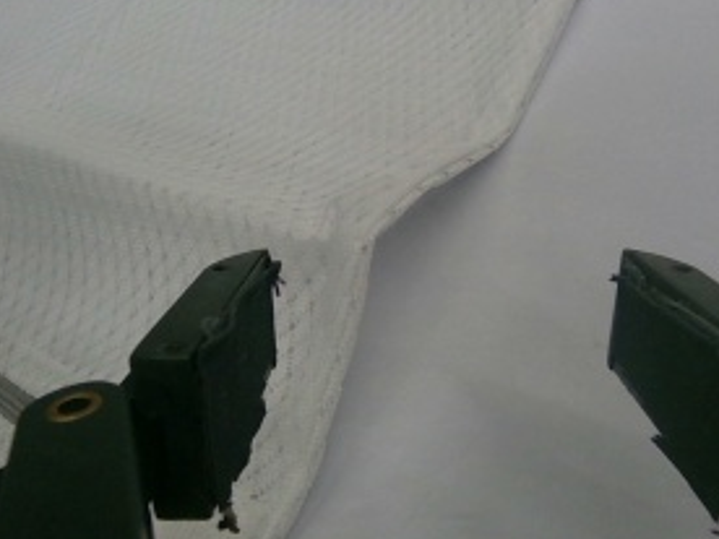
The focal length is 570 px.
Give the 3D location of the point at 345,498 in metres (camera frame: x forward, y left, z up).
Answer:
(0.150, 0.004, -0.060)

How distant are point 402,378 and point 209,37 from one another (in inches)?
6.94

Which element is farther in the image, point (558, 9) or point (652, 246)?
point (558, 9)

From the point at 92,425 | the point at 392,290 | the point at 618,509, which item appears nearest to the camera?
the point at 92,425

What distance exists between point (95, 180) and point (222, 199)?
0.052m

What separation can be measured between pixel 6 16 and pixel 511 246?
10.70 inches

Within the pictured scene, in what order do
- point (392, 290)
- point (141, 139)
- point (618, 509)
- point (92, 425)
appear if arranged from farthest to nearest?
1. point (141, 139)
2. point (392, 290)
3. point (618, 509)
4. point (92, 425)

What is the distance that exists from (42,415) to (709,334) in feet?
0.277

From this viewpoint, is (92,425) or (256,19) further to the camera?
(256,19)

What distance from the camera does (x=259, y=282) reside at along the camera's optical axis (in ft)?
0.305

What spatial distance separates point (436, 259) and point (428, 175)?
2.8cm

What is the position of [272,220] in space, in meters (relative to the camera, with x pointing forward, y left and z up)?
(0.188, 0.028, 0.016)

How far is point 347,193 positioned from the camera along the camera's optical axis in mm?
190

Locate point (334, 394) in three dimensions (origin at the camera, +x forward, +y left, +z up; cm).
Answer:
(16.0, 0.7, -3.5)

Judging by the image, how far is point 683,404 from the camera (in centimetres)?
7.8

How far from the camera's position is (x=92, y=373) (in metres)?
0.179

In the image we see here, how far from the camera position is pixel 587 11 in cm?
21.3

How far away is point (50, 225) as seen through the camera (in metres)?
0.211

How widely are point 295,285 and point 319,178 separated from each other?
4.3 cm

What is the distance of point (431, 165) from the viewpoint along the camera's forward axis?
19.1cm

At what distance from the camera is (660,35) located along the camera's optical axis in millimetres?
201

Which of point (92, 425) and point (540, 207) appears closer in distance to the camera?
point (92, 425)

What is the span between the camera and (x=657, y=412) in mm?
85
